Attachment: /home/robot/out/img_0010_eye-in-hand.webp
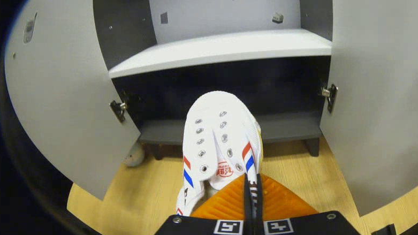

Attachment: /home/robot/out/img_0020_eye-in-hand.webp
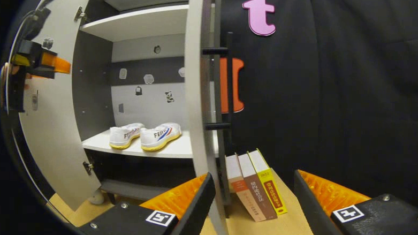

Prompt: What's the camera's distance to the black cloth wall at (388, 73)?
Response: The scene depth at the black cloth wall at (388, 73) is 410 mm.

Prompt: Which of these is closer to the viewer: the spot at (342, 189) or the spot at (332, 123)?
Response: Of the spot at (342, 189) and the spot at (332, 123), the shallower in depth is the spot at (342, 189).

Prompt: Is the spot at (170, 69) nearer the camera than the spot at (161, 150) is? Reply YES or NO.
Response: NO

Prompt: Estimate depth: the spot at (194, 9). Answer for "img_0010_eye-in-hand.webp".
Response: Along the camera's viewing axis, the spot at (194, 9) is 483 mm out.

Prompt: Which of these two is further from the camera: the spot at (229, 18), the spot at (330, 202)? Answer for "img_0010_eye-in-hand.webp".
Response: When the spot at (229, 18) and the spot at (330, 202) are compared by camera distance, the farther is the spot at (229, 18).

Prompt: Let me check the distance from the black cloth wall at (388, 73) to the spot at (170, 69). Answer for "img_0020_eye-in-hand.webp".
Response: The straight-line distance between the black cloth wall at (388, 73) and the spot at (170, 69) is 1010 mm.

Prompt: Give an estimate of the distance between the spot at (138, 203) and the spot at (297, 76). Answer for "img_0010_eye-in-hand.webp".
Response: In the real scene, the spot at (138, 203) and the spot at (297, 76) are separated by 684 mm, point to point.

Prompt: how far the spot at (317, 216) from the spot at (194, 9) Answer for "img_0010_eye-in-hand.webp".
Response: Between the spot at (317, 216) and the spot at (194, 9), the distance is 647 mm.

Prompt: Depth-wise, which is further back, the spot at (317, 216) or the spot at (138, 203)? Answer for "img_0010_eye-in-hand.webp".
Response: Of the spot at (317, 216) and the spot at (138, 203), the one sitting further away is the spot at (138, 203).

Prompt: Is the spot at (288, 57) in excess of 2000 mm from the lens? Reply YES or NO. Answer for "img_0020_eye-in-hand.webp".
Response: NO

